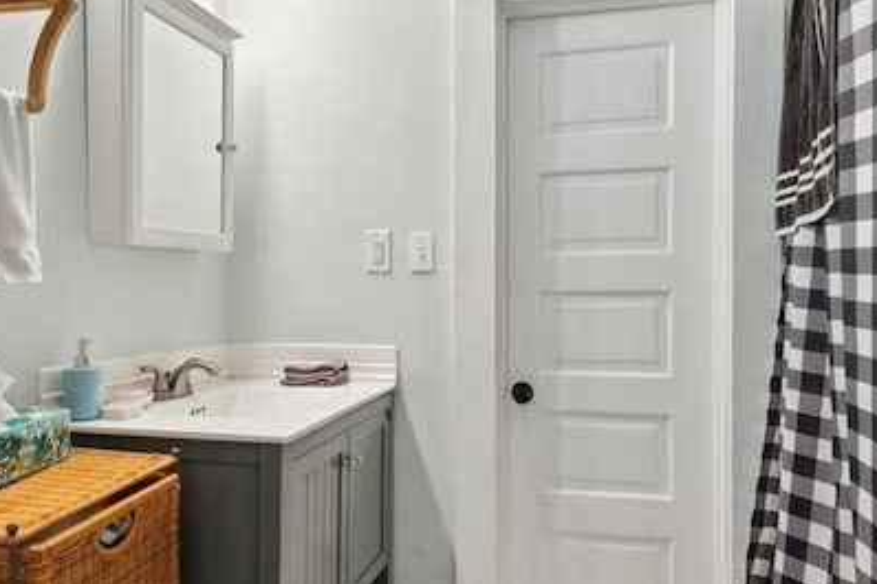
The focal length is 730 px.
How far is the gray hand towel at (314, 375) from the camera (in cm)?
211.9
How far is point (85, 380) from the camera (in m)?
1.557
